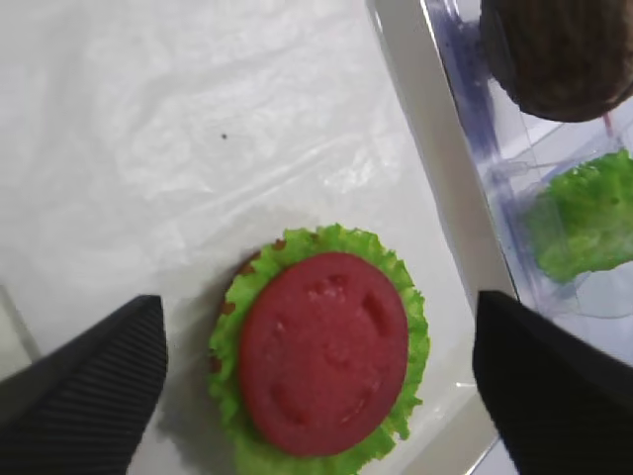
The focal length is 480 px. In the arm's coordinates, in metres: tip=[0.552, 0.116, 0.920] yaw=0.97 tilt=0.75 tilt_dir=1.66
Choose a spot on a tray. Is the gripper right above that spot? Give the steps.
Tray: pixel (181, 131)
Going straight down, the gripper lands at: (186, 299)
Offset right in the picture ≈ -0.004 m
Offset up in the picture ≈ 0.068 m
Picture right, in the arm's axes = (cos(yaw), sin(yaw)) = (cos(0.97), sin(0.97)) = (0.565, 0.825)
Picture up, in the arm's axes = (-sin(yaw), cos(yaw)) = (-0.825, 0.565)
Move = offset right * picture right + offset up * picture up = -0.004 * (0.565, 0.825) + 0.068 * (-0.825, 0.565) = (-0.058, 0.035) m
Target = tip + move = (0.552, 0.116) + (-0.058, 0.035) = (0.494, 0.151) m
Distance to move = sqrt((-0.058)^2 + 0.035^2) = 0.068 m
Lined up (within 0.02 m)? 0.068 >= 0.02, so no
